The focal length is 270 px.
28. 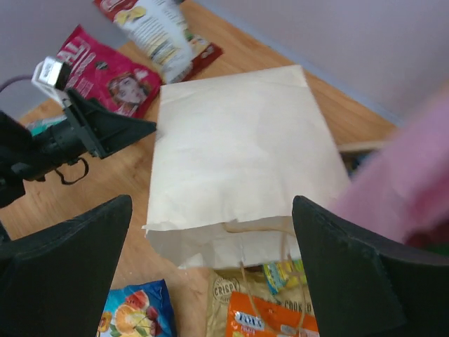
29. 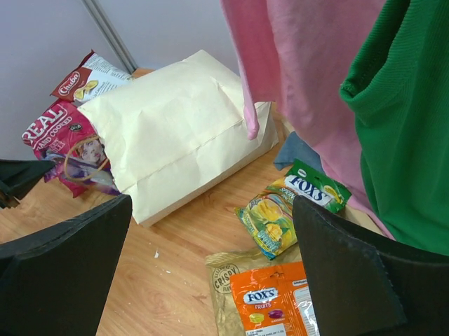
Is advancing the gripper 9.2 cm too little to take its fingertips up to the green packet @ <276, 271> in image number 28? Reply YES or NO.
NO
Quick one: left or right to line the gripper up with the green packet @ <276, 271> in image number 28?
right
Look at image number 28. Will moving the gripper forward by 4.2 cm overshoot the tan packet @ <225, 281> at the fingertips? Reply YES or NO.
NO
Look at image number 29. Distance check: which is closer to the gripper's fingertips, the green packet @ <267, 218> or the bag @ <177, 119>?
green packet
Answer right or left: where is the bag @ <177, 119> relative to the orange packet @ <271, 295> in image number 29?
left
